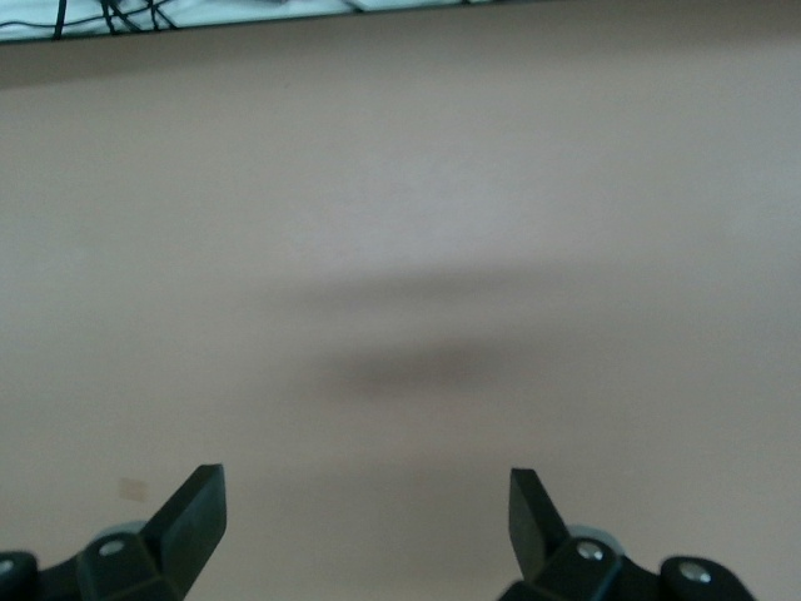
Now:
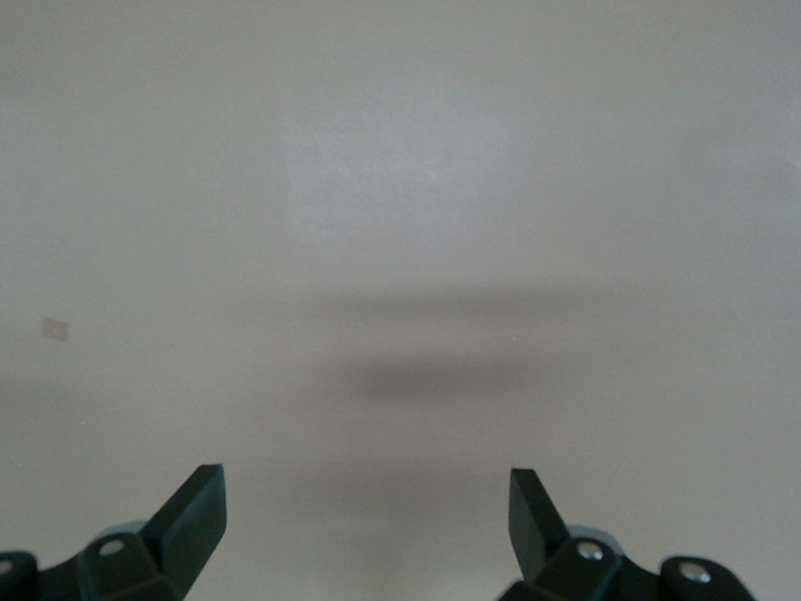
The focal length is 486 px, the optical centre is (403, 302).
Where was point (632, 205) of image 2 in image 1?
[751, 326]
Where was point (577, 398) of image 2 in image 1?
[703, 532]
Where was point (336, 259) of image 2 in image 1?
[436, 401]
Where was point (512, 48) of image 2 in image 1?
[615, 173]
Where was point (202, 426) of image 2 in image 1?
[296, 583]
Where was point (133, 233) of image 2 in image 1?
[218, 385]
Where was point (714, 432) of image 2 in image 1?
out of view
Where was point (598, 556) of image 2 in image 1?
on the gripper
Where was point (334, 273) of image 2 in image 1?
[435, 416]
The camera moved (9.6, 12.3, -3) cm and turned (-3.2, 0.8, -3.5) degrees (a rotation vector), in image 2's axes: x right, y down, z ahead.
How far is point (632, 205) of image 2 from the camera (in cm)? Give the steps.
In image 1: (751, 326)
Lens distortion: small
Corrected for the turn = (751, 326) rotated by (3.2, -0.8, 3.5) degrees = (739, 319)
Shift in y = 319 − 205 = 114 px
Pixels from centre = 319 − 302 = 17 px
Depth = (focal length × move down − pixels from centre × move ahead) ÷ shift = (486 × 12.3 − 17 × (-3)) ÷ 114 = (5977.8 − (-51)) ÷ 114 = 6028.8 ÷ 114 = 52.9 cm
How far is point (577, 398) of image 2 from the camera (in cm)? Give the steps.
In image 1: (703, 532)
Lens distortion: small
Corrected for the turn = (703, 532) rotated by (3.2, -0.8, 3.5) degrees = (673, 515)
Shift in y = 515 − 398 = 117 px
Pixels from centre = 515 − 302 = 213 px
Depth = (focal length × move down − pixels from centre × move ahead) ÷ shift = (486 × 12.3 − 213 × (-3)) ÷ 117 = (5977.8 − (-639)) ÷ 117 = 6616.8 ÷ 117 = 56.6 cm
